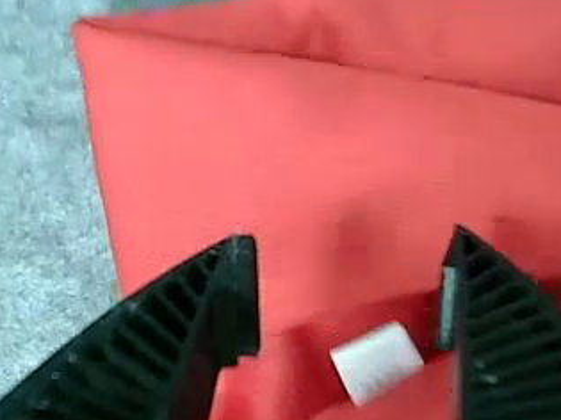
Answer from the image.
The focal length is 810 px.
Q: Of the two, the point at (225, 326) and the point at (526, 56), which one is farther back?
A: the point at (526, 56)
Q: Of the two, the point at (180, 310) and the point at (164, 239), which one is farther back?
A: the point at (164, 239)
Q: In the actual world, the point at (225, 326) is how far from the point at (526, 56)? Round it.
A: roughly 3 inches
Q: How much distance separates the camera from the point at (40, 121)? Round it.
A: roughly 7 inches
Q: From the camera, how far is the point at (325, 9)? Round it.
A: roughly 6 inches
